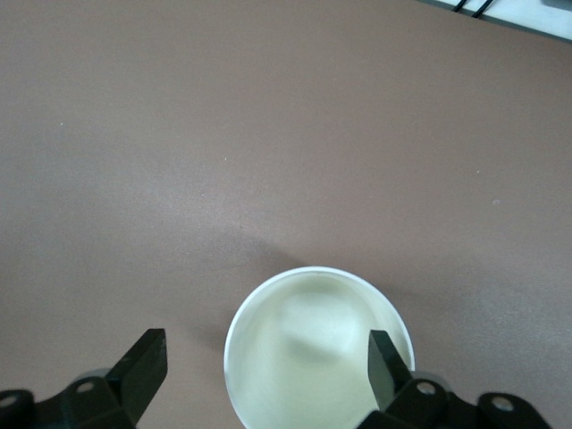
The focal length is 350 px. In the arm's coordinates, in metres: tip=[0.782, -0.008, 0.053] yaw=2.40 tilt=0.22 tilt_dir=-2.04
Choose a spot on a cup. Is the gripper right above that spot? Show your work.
Cup: at (298, 335)
Going straight down, the gripper lands at: (274, 334)
Error right in the picture ≈ 0.014 m
Error up in the picture ≈ -0.002 m
Picture right, in the arm's axes = (cos(yaw), sin(yaw)) = (cos(2.40), sin(2.40)) = (-0.737, 0.675)
Picture up, in the arm's axes = (-sin(yaw), cos(yaw)) = (-0.675, -0.737)
Move = error right × picture right + error up × picture up = 0.014 × (-0.737, 0.675) + (-0.002) × (-0.675, -0.737) = (-0.009, 0.011) m
Target = tip + move = (0.782, -0.008) + (-0.009, 0.011) = (0.773, 0.003) m
Length of the move = √((-0.009)² + 0.011²) = 0.014 m
Lined up (within 0.02 m)? 0.014 < 0.02, so yes
